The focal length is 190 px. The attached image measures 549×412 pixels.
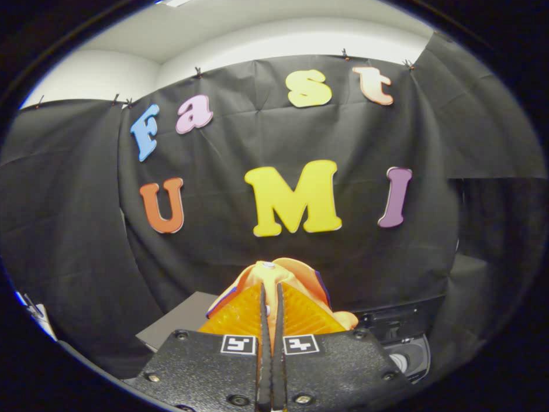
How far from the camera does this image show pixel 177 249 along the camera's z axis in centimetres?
84.1

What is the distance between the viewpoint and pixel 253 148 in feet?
2.357

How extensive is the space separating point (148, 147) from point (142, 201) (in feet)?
1.115

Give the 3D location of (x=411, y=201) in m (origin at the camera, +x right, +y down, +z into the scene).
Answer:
(0.597, -0.029, 0.662)

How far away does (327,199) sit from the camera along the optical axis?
27.32 inches

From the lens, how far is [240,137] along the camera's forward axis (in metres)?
0.722

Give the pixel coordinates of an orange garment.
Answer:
[283,274]

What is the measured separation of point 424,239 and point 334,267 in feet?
1.513

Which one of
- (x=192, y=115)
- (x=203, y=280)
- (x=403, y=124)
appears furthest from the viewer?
(x=203, y=280)

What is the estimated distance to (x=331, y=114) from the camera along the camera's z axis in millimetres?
655

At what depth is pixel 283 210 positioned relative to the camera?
722 mm

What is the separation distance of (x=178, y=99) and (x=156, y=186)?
554 mm

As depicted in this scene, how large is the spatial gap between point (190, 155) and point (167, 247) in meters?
0.550

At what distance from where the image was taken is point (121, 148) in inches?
31.98

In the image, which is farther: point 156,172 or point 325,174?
point 156,172

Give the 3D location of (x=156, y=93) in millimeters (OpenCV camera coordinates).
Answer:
(-714, -786, 756)

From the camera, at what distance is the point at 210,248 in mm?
808

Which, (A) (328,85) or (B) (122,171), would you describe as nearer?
(A) (328,85)
